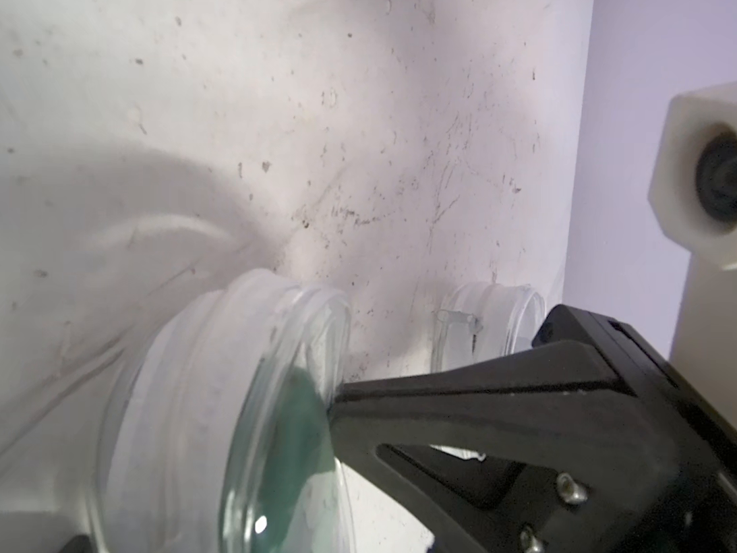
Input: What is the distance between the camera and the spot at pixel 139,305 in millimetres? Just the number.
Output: 93
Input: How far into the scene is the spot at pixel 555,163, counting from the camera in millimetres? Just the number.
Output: 526
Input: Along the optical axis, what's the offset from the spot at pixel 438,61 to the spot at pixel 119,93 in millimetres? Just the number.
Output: -149
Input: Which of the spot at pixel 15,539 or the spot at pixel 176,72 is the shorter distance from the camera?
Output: spot at pixel 15,539
